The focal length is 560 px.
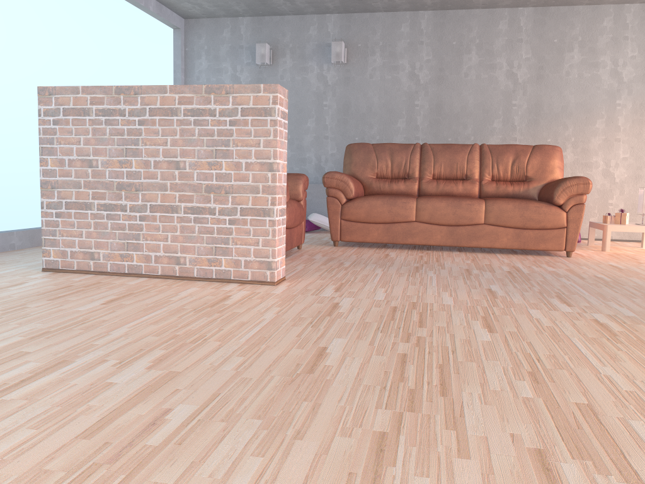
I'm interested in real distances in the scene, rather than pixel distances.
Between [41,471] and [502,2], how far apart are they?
241 inches

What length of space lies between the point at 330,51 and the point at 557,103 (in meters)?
2.57

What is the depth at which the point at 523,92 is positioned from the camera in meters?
6.07

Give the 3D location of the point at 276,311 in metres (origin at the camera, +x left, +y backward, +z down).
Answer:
(0.20, -2.41, 0.30)

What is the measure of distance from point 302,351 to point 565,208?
3.36 meters

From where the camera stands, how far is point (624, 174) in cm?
596

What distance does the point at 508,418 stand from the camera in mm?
1353

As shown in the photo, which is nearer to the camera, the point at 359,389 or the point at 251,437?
the point at 251,437

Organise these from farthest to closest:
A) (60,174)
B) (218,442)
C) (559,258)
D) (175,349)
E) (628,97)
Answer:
(628,97) > (559,258) > (60,174) > (175,349) > (218,442)

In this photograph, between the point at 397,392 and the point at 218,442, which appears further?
the point at 397,392

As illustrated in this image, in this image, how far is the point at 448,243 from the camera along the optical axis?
4.67m

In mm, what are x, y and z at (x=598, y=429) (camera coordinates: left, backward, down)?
(-644, -1302, 437)

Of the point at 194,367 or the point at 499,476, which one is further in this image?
the point at 194,367

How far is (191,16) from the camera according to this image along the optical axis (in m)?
6.62

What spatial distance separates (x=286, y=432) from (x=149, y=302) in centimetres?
145

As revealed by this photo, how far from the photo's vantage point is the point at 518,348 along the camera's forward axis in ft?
6.35

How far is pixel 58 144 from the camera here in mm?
3166

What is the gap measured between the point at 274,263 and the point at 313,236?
111 inches

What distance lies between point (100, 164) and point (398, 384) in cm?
229

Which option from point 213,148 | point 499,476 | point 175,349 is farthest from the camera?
point 213,148

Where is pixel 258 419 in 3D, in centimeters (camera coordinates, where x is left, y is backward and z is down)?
(15, -131, 42)

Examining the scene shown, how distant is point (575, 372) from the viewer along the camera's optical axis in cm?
170

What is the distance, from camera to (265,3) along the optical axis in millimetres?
6059
